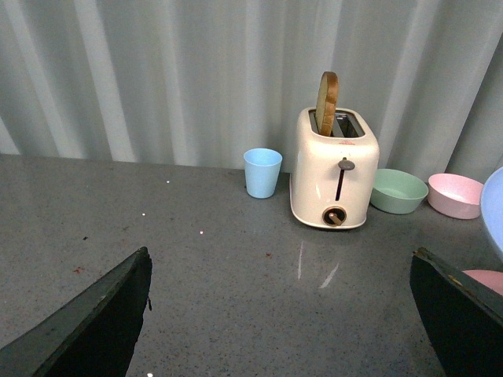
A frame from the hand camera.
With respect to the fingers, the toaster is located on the right.
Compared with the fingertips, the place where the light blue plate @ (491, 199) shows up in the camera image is higher.
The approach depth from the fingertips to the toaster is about 36.8 cm.
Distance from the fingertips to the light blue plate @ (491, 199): 32.5 cm.
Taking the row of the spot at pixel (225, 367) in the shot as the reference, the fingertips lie above it.
